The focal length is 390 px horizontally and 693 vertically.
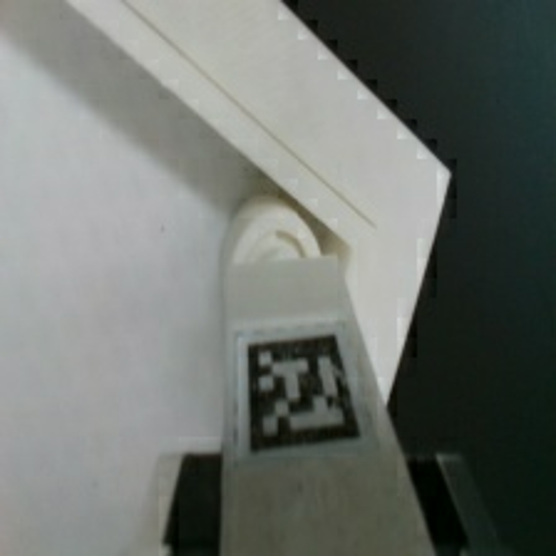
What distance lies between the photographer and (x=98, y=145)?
0.14 metres

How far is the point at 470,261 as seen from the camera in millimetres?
171

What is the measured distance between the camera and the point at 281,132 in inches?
4.73

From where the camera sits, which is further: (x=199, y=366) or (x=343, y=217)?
(x=199, y=366)

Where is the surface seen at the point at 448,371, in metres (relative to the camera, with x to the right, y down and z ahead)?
(0.074, 0.025, 0.176)

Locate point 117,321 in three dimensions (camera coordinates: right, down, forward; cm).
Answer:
(-6.0, 1.0, 14.4)

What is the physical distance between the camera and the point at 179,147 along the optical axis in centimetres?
14.1

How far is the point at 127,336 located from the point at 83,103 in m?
0.05

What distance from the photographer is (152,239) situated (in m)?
0.14

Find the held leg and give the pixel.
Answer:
(304,373)

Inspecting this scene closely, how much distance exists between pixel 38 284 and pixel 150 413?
4.6 centimetres

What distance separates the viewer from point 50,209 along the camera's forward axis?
135mm

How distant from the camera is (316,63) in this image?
0.393 feet

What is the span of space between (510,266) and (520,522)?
0.248ft

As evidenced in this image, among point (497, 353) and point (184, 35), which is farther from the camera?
point (497, 353)

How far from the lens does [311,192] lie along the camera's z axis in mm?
124

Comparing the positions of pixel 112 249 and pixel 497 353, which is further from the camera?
pixel 497 353

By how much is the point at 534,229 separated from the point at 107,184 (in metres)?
0.18
